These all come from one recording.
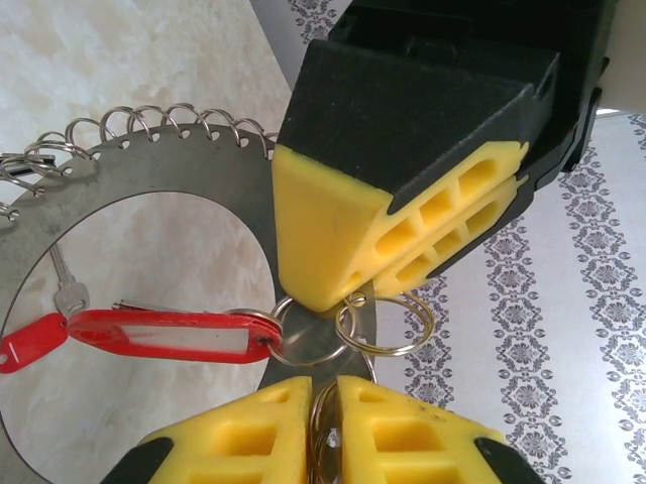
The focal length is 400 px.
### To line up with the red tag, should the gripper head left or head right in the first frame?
left

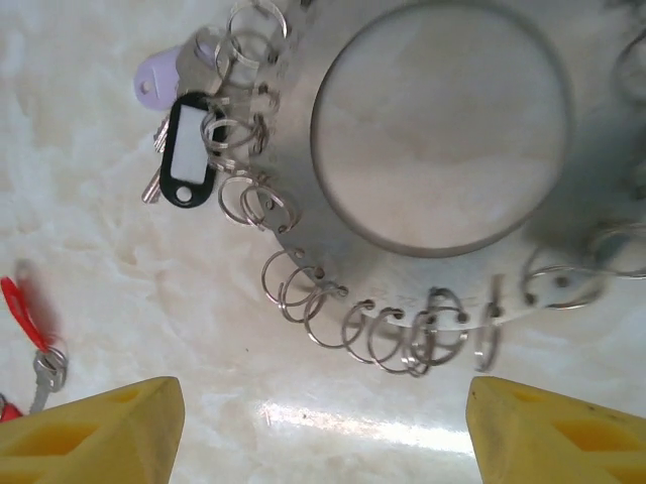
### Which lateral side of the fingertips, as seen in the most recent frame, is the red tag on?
left

